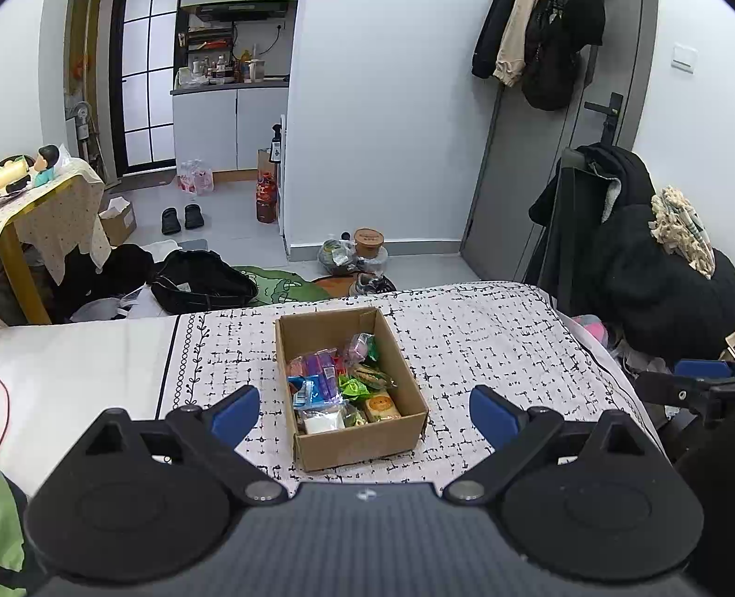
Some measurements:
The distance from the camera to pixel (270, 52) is 223.2cm.
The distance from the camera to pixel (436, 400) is 50.8cm.
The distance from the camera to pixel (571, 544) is 3.8cm.
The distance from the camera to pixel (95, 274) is 110.1cm.
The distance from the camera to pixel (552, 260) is 73.9cm.
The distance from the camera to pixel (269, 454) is 39.9cm.
